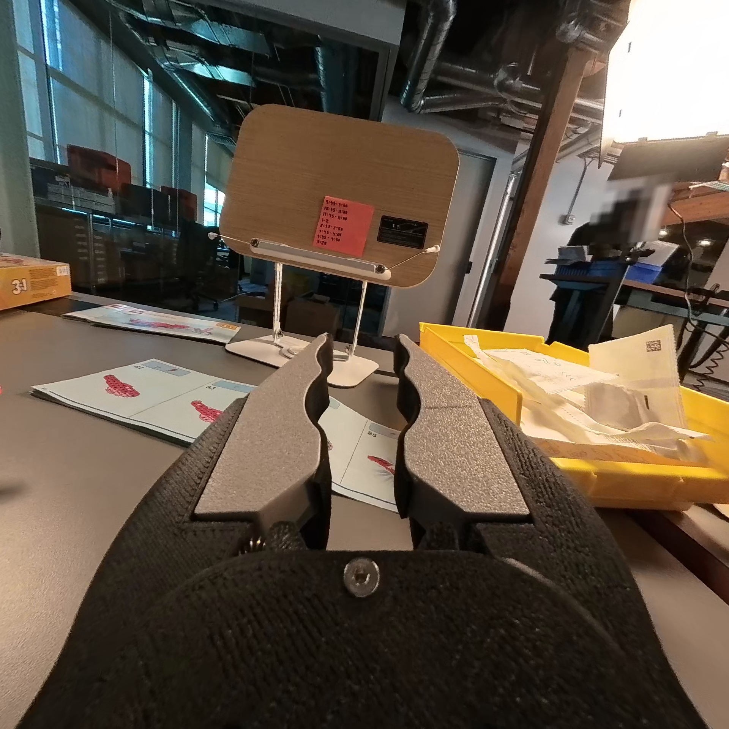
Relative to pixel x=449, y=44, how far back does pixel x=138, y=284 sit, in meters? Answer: 0.79 m
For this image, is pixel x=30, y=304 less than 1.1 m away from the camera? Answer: yep
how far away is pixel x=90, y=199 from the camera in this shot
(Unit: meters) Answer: 2.99 m
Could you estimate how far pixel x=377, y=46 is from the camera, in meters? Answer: 2.31 m
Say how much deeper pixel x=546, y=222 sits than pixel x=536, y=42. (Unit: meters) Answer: 1.93 m
